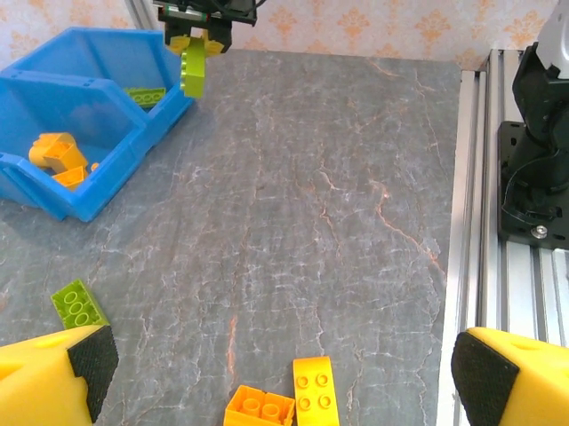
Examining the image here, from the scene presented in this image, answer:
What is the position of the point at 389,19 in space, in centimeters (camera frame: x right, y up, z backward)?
(19.8, 35.1, -62.7)

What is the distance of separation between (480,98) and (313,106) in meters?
0.258

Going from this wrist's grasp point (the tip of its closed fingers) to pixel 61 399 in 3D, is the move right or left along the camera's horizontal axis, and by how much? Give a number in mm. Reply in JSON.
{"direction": "left", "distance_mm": 47}

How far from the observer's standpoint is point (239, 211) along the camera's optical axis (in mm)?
434

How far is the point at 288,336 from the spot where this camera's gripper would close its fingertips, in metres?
0.249

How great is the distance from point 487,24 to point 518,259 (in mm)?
439

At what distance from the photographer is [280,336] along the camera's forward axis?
12.97 inches

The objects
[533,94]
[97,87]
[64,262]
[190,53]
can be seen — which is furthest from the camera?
[97,87]

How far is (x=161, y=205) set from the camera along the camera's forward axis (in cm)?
45.6

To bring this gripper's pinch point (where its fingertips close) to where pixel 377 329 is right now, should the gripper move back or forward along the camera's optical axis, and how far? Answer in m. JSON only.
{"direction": "forward", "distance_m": 0.230}

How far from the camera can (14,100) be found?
518mm

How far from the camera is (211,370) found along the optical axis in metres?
0.316

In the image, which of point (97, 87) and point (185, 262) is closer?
point (185, 262)

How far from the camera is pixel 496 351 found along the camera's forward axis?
7.6 cm

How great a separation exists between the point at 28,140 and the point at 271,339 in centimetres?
50.1

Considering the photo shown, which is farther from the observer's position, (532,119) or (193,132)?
(193,132)

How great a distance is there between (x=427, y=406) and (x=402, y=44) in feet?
2.004

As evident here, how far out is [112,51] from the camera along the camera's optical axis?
1.940ft

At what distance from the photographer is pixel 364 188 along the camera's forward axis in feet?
1.429

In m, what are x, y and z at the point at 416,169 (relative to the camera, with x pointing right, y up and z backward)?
(0.175, 0.057, -0.447)

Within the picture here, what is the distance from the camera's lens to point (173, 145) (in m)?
0.533

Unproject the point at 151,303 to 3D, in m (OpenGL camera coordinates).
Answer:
(-0.135, -0.095, -0.366)

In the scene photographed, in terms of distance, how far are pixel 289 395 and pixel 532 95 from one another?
35.3cm

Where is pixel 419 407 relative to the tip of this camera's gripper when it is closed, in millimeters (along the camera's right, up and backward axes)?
(111, -123, -187)

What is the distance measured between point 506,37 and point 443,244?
44.0 centimetres

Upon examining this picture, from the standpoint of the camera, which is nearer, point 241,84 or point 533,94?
point 533,94

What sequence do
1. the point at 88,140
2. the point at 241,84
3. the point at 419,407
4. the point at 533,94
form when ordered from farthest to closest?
the point at 241,84 > the point at 88,140 > the point at 533,94 > the point at 419,407
